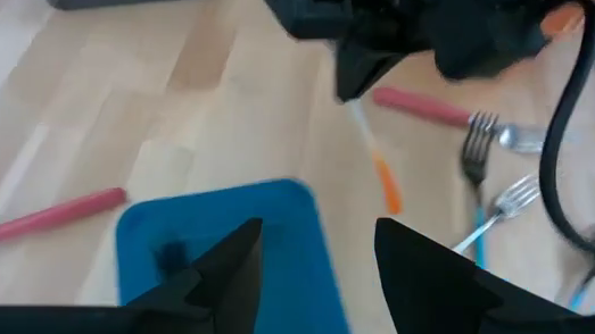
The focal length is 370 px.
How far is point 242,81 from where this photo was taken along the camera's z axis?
0.363m

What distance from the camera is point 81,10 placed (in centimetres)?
37.4

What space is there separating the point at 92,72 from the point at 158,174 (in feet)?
0.425

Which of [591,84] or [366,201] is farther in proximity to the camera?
[591,84]

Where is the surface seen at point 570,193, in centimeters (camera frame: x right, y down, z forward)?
(26.1, 2.6, 35.9)

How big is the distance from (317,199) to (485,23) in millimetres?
185

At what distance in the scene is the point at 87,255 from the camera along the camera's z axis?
0.270 m

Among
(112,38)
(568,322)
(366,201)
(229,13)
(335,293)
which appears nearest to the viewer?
(568,322)

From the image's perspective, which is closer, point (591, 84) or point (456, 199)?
point (456, 199)

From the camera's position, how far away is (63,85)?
1.088 ft

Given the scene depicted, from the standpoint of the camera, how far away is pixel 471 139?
368 mm

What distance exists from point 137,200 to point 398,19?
0.234 meters

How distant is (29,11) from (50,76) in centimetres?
9.1

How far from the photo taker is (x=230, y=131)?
336 mm

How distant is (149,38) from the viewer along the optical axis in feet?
1.217

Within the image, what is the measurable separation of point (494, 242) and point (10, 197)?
0.402m

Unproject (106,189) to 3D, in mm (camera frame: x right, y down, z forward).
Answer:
(-156, 18, 294)

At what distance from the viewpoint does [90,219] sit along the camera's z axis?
0.924 ft

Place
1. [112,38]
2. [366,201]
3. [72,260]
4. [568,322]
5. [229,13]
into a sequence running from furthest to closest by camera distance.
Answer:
[229,13] → [112,38] → [366,201] → [72,260] → [568,322]

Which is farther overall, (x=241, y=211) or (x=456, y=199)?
(x=456, y=199)

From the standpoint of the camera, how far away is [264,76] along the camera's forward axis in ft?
1.213

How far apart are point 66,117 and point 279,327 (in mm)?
256

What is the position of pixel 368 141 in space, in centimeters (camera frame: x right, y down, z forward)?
(6.7, -2.4, 35.2)
